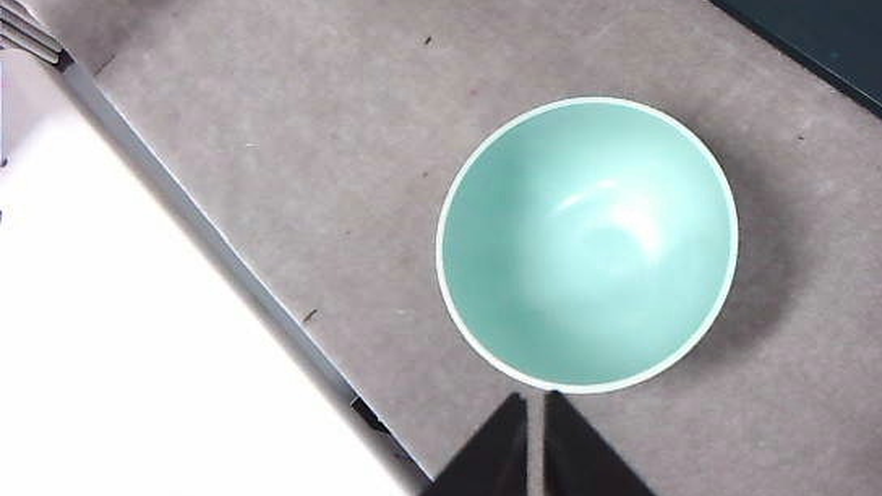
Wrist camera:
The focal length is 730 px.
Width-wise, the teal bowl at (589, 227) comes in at 11.5 centimeters.
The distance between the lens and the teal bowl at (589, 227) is 33.3 centimeters.
